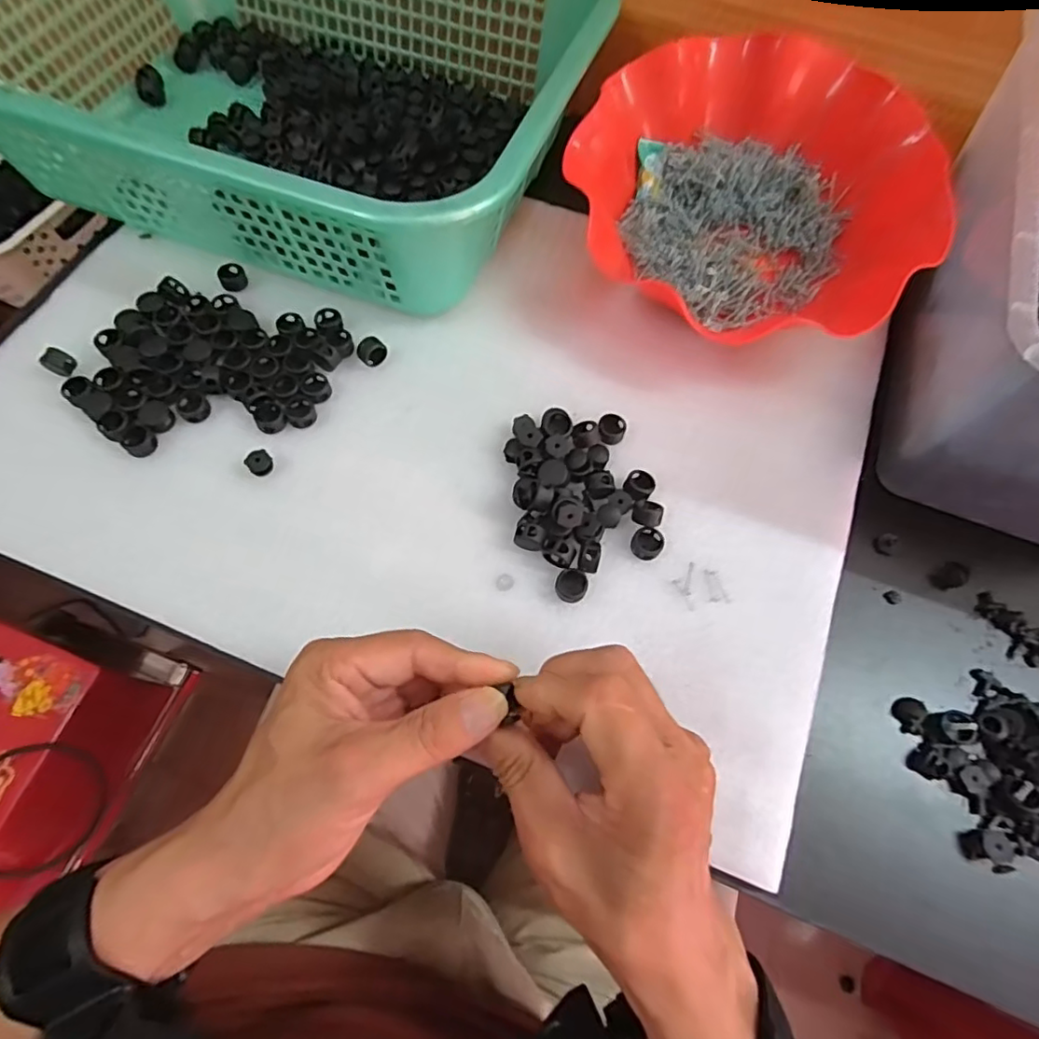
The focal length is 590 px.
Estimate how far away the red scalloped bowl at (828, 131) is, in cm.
38.7
